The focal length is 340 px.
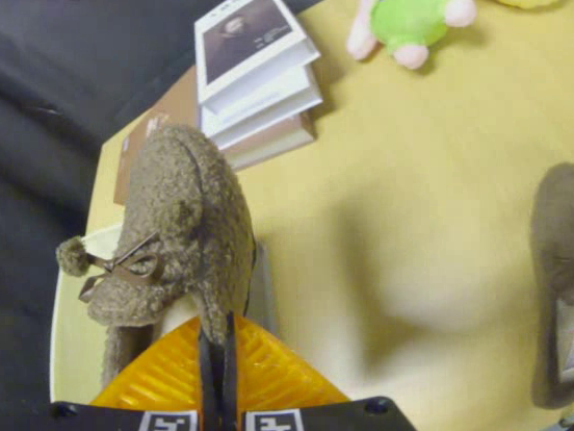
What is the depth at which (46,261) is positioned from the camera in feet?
2.384

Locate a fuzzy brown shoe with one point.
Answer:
(177, 236)

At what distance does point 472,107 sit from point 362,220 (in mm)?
200

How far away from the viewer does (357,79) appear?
433 millimetres

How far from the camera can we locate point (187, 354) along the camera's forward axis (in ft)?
0.363

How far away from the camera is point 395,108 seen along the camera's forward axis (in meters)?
0.391

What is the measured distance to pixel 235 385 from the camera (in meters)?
0.093

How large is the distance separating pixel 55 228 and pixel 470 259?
939 mm

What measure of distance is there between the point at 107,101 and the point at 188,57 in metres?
0.305

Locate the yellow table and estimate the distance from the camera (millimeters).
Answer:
(442, 144), 350 millimeters

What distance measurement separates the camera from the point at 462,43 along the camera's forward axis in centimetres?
35.6

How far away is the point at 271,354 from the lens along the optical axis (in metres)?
0.113

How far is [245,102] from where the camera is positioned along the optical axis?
1.356ft

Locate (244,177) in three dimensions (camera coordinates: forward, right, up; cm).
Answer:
(48.0, -5.9, 6.2)

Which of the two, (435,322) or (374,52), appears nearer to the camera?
(435,322)

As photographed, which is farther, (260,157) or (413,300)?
(260,157)

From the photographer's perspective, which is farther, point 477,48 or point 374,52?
point 374,52

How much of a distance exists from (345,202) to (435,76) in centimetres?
21.8

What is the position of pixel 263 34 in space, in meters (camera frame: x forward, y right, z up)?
(0.393, -0.021, 0.272)
